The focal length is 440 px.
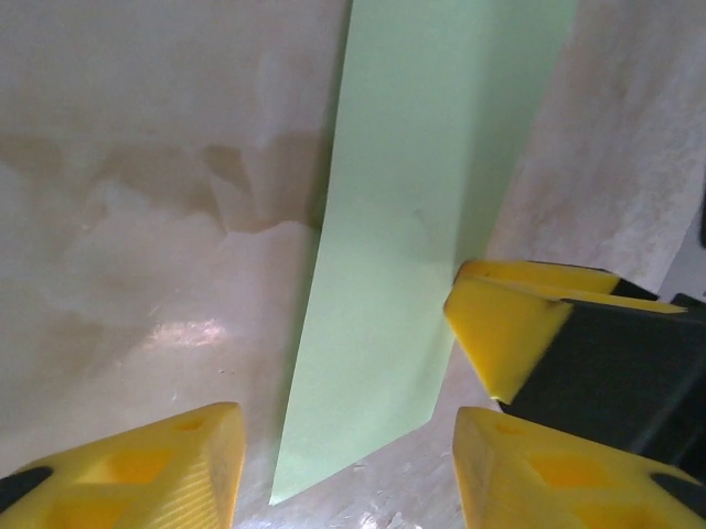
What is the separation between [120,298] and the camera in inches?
3.68

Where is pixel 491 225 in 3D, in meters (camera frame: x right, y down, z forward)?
(0.064, -0.019, 0.190)

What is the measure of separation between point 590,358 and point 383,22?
10.2cm

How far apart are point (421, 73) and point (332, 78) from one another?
34mm

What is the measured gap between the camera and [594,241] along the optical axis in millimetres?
294

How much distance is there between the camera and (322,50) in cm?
10.4

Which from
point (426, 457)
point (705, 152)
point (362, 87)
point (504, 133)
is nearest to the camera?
point (362, 87)

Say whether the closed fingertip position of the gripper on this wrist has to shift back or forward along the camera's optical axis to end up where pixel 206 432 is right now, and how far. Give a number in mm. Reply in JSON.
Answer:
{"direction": "back", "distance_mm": 18}

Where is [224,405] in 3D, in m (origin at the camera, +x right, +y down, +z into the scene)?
(-0.025, 0.028, 0.088)

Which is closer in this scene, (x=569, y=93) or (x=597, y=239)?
(x=569, y=93)

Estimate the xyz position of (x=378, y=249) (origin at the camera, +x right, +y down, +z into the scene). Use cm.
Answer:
(1.1, -0.6, 14.5)

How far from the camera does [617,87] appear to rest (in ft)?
0.743

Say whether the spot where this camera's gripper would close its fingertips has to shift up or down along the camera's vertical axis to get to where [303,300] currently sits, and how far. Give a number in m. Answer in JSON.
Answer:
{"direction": "up", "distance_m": 0.025}

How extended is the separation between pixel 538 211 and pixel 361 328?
12.2 cm

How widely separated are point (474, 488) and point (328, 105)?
93 millimetres

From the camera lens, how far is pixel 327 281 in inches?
5.29

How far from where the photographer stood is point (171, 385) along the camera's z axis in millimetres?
110

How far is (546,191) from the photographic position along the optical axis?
0.706ft

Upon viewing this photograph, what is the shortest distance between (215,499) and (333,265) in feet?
0.241

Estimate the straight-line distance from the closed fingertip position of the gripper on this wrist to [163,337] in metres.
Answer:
0.049

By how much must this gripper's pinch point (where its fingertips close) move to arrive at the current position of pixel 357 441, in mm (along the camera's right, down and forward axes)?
(4, 39, 88)

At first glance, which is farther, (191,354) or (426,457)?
(426,457)

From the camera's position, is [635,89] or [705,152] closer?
[635,89]

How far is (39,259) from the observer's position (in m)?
0.080

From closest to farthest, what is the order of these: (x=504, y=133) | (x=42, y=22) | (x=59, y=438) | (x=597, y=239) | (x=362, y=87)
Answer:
(x=42, y=22) < (x=59, y=438) < (x=362, y=87) < (x=504, y=133) < (x=597, y=239)

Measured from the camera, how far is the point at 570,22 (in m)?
0.173

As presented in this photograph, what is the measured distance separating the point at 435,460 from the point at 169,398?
0.185 m
